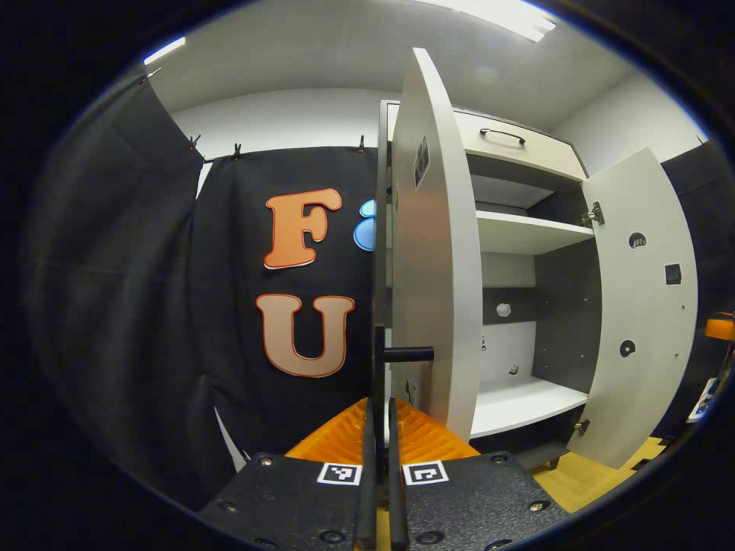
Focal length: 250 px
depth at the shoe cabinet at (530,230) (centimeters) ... 41.6
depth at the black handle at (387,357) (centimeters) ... 11.6
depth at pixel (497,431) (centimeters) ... 33.5
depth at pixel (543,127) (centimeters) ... 139.7
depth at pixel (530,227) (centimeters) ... 39.8
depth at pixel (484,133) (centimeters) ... 40.7
